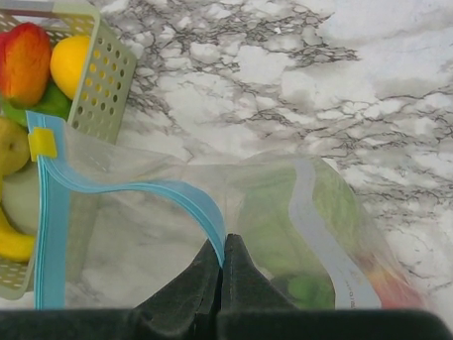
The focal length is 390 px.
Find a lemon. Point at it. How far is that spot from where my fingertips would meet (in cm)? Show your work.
Where the fingertips would meet: at (226, 244), depth ≈ 14.9 cm
Lemon: at (66, 58), depth ≈ 40.6 cm
Forward = object depth - fingertip depth = 40.6 - 14.9 = 25.7 cm
Right of the fingertips ≈ -17.8 cm
Down from the fingertips ≈ -16.0 cm
Distance = √(forward² + right² + down²) = √(25.7² + (-17.8)² + (-16.0)²) = 35.1 cm
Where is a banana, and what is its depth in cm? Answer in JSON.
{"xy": [3, 240], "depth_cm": 43.5}
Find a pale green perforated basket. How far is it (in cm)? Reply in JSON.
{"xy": [97, 110], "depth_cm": 40.4}
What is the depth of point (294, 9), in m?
0.40
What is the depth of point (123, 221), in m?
0.43
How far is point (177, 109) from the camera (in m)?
0.43
